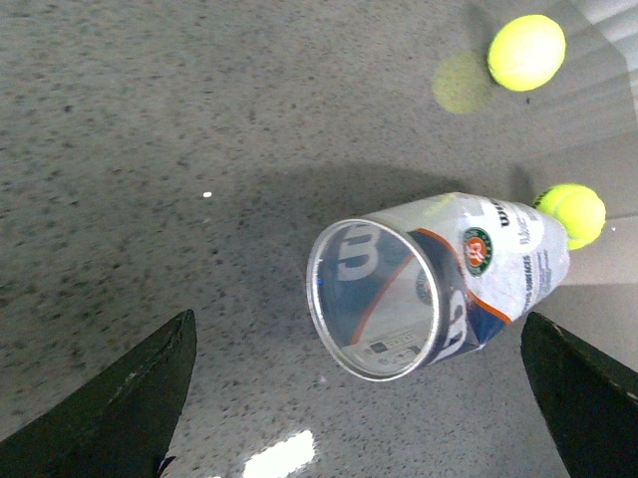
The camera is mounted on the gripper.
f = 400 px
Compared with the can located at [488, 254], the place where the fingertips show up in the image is lower.
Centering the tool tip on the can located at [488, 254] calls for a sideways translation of 3 in to the right.
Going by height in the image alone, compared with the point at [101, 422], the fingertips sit higher.
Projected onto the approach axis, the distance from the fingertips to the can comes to 4 in.
